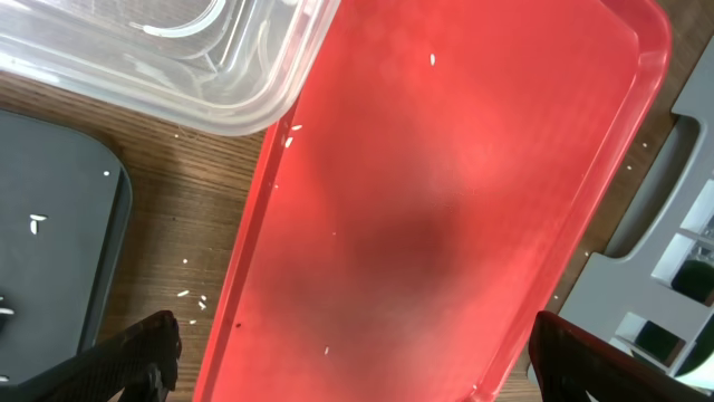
what is distance of the point at (428, 173) to the camera
A rough figure will do. Answer: Estimated at 255 mm.
Give the depth of the point at (312, 376) relative to the camera. A rough figure will do. Answer: About 280 mm.
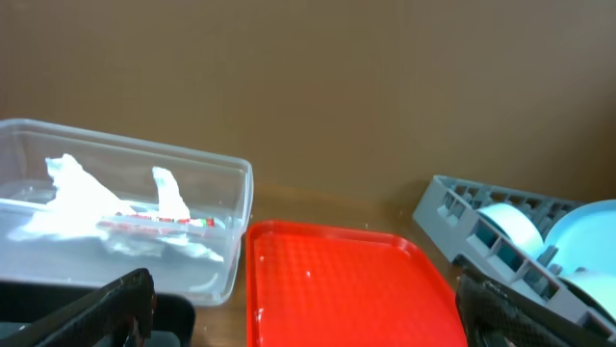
what is distance of the point at (582, 159) to the camera
A rough figure will do. Answer: Estimated at 733 mm.
Give the depth of the point at (283, 198) relative to the camera. A rough figure will do. Answer: About 614 mm.
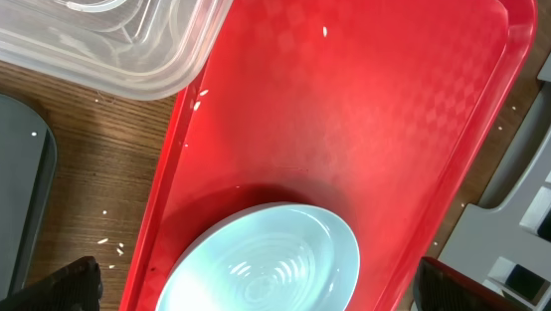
what is distance of the point at (96, 102) to the camera
A rough figure will do. Answer: Estimated at 181 mm.
Give the depth of the point at (176, 291) relative to the camera. A rough figure will do. Answer: About 242 mm.
